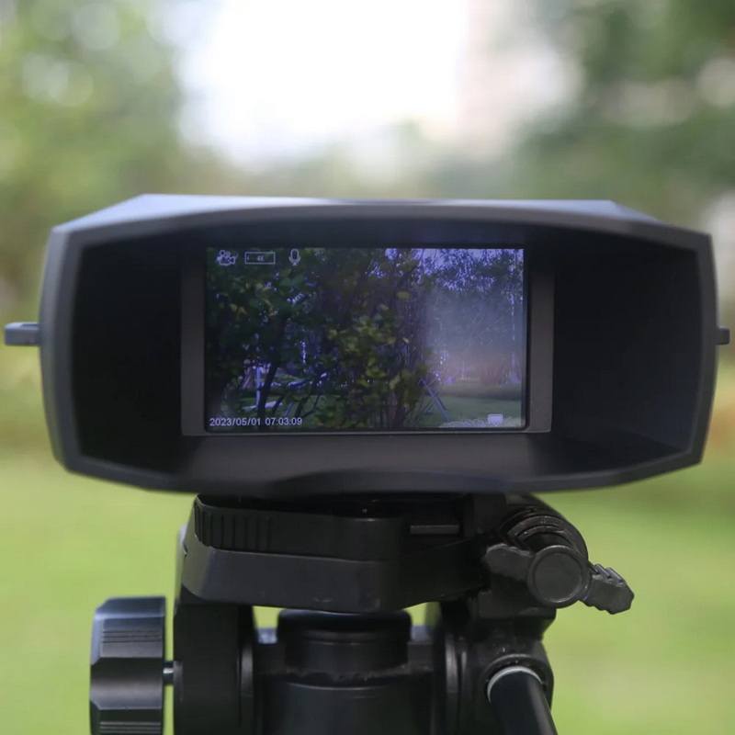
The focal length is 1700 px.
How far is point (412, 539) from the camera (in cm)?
46.7
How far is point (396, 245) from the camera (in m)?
0.483
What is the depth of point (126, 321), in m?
0.471
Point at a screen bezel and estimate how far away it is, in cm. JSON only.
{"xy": [531, 350], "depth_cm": 49.1}
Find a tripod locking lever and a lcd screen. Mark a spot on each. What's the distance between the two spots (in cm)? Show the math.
Tripod locking lever: pixel (559, 576), depth ~ 44.6 cm
Lcd screen: pixel (365, 340), depth ~ 47.8 cm
Gap across the image ~ 8.1 cm
Depth gap = 47.8 - 44.6 = 3.2 cm
Straight-line distance = sqrt(gap across the image**2 + depth gap**2) = sqrt(8.1**2 + 3.2**2) = 8.7 cm
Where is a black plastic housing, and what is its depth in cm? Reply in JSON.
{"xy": [577, 347], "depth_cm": 49.9}
